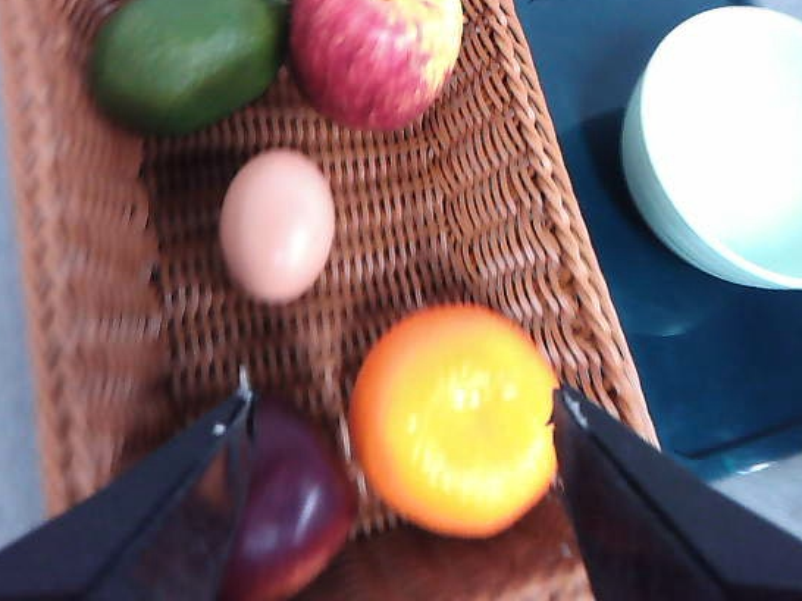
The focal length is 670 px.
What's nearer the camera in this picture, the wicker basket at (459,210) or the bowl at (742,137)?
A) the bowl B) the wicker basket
B) the wicker basket
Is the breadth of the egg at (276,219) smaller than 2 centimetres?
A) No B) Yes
A) No
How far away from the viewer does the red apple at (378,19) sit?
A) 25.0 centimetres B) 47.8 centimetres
A) 25.0 centimetres
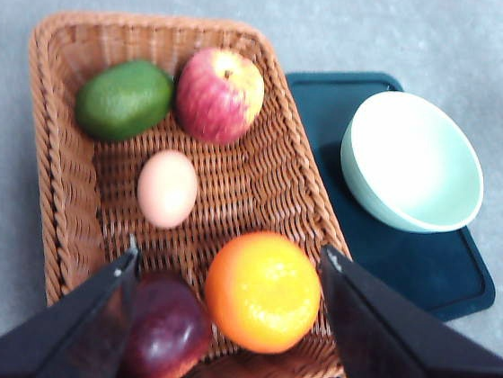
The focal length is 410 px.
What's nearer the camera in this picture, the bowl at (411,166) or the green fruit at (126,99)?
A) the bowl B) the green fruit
B) the green fruit
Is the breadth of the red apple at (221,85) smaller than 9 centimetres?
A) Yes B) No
A) Yes
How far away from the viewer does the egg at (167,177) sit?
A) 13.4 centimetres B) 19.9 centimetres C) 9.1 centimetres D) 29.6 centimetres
D) 29.6 centimetres
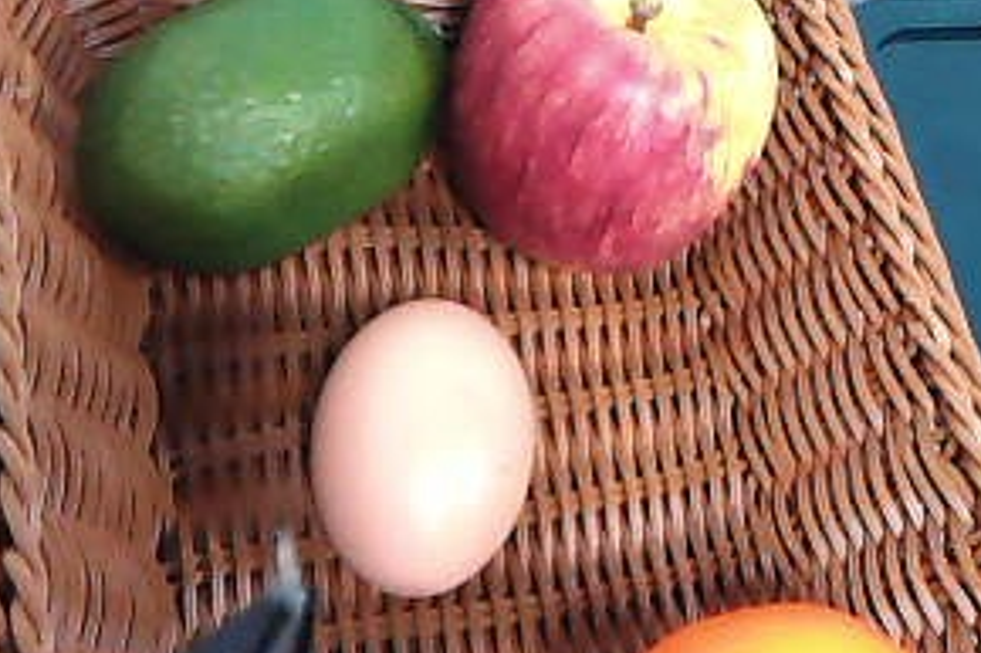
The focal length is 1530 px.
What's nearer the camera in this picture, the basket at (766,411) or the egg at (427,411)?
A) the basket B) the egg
B) the egg
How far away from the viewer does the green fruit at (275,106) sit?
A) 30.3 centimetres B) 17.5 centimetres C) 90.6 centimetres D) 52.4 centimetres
A) 30.3 centimetres
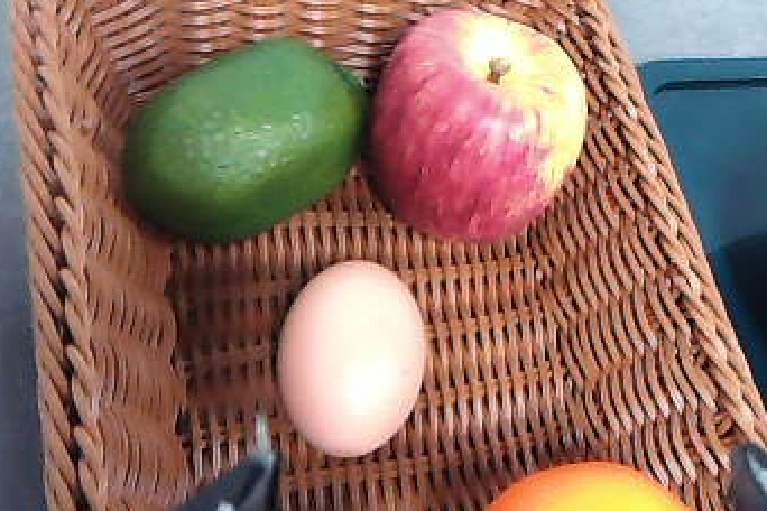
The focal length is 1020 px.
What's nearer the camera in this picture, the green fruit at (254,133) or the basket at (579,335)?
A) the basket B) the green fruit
B) the green fruit
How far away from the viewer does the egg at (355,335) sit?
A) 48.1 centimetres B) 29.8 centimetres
B) 29.8 centimetres
